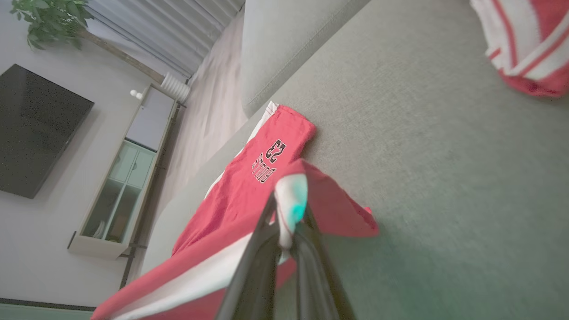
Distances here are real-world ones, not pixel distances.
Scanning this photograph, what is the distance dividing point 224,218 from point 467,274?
0.284 meters

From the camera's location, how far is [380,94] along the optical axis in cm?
23.8

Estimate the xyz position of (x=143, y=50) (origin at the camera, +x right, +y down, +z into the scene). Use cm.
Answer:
(-215.4, -166.9, 351.9)

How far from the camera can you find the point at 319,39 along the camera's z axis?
1.691 feet

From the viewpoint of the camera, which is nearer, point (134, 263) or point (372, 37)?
point (372, 37)

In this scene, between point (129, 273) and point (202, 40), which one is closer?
point (129, 273)

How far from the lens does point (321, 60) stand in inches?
14.37

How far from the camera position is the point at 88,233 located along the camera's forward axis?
175.0cm

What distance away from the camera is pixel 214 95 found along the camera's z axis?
2301 millimetres

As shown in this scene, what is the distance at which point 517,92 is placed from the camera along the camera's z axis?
0.504 ft

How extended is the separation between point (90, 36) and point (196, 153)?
2302mm

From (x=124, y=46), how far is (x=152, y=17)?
0.567 m

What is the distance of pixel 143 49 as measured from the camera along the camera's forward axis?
3531 millimetres

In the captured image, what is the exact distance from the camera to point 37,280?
5.038 feet

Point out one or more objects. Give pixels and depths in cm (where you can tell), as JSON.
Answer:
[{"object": "cabinet", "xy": [123, 177], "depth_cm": 204.7}, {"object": "garment", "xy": [261, 168], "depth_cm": 31.8}, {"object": "TV", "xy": [26, 127]}]

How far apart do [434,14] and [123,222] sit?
244.9 centimetres

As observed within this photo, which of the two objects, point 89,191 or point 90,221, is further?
point 89,191

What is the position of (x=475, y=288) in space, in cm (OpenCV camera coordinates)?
(11.8, 7.9, 13.0)
